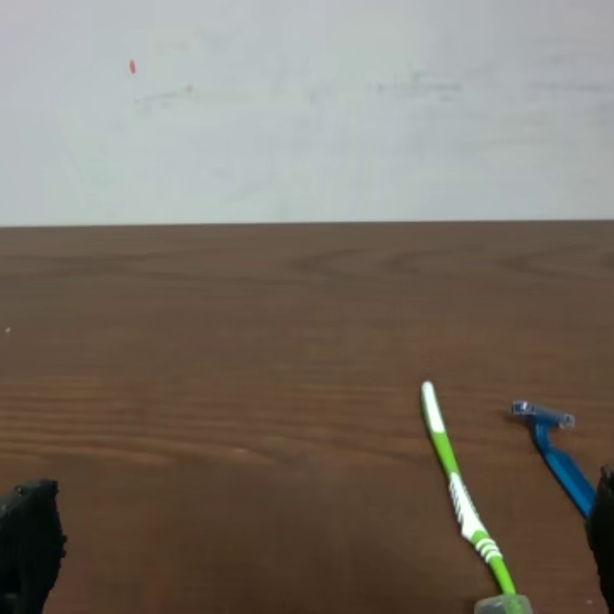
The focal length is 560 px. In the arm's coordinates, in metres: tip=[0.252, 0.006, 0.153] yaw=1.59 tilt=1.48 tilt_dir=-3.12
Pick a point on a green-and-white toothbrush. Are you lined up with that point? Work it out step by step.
Green-and-white toothbrush: at (478, 539)
Where the gripper would land if lowered straight down: below the image
Offset right in the image ≈ 0.080 m
Offset up in the image ≈ 0.105 m
Image right, in the arm's axes = (cos(yaw), sin(yaw)) = (cos(1.59), sin(1.59)) = (-0.019, 1.000)
Image up, in the arm's axes = (-sin(yaw), cos(yaw)) = (-1.000, -0.019)
Move = offset right × image right + offset up × image up = 0.080 × (-0.019, 1.000) + 0.105 × (-1.000, -0.019) = (-0.107, 0.078) m
Goal = tip + move = (0.252, 0.006) + (-0.107, 0.078) = (0.145, 0.084) m
Length of the move = √((-0.107)² + 0.078²) = 0.132 m
Lined up (within 0.02 m)? 0.132 ≥ 0.02, so no
